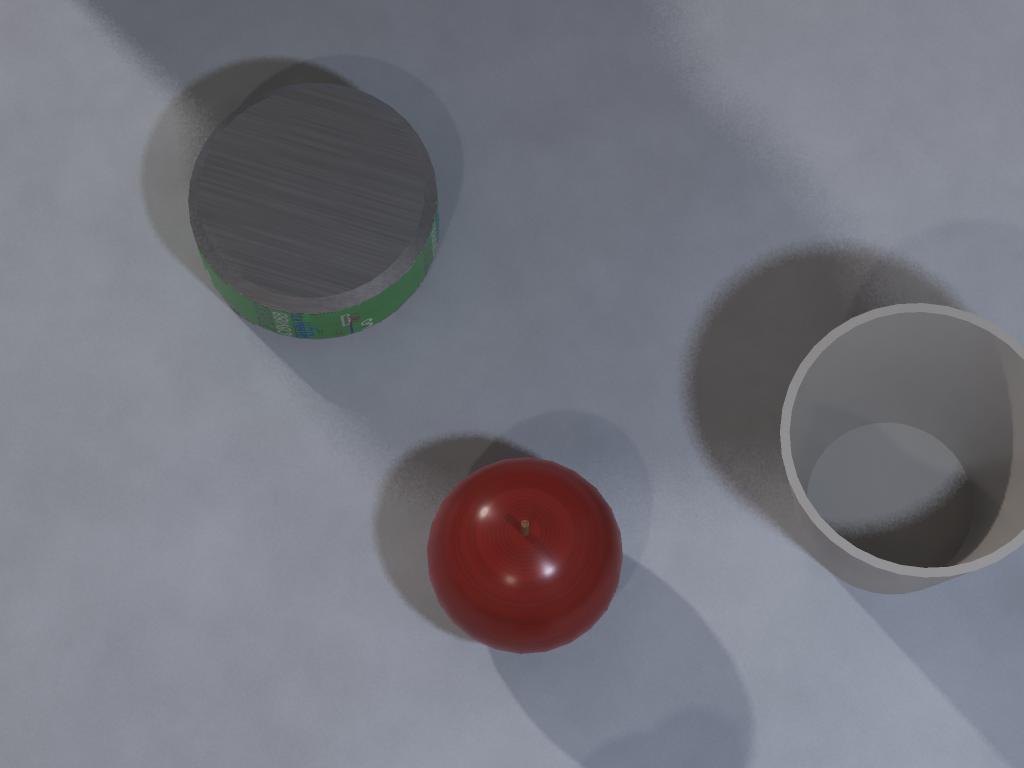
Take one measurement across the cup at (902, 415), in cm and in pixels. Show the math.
Actual size ~ 9.5 cm
Endpoints: (902, 304), (902, 593)
Size in the image = 593 - 304 = 289 px
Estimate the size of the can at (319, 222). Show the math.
Actual size ~ 8.8 cm
Endpoints: (275, 89), (356, 331)
Size in the image = sqrt((356 - 275)**2 + (331 - 89)**2) = 255 px
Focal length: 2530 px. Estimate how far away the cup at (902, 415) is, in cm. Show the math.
Depth = focal length * actual size / size in the image = 2530 * 9.5 / 289 = 83.2 cm
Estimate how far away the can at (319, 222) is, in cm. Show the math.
Depth = focal length * actual size / size in the image = 2530 * 8.8 / 255 = 87.3 cm
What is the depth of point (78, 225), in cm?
89.3
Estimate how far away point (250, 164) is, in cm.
86.2
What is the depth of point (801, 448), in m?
0.825
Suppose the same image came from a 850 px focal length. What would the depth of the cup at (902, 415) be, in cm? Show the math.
Depth = focal length * actual size / size in the image = 850 * 9.5 / 289 = 27.9 cm
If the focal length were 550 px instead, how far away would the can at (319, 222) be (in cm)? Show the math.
Depth = focal length * actual size / size in the image = 550 * 8.8 / 255 = 19.0 cm
